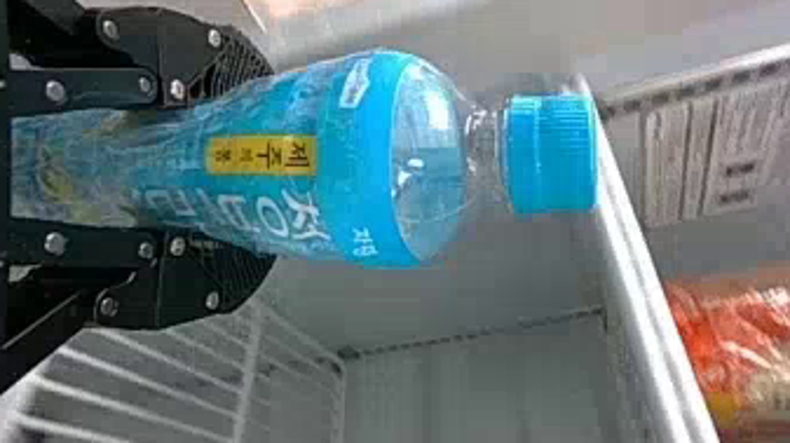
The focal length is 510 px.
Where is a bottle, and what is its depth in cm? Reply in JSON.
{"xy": [341, 160], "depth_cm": 11.0}
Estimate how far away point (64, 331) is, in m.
0.11
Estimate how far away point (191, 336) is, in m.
0.37
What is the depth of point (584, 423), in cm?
46.6
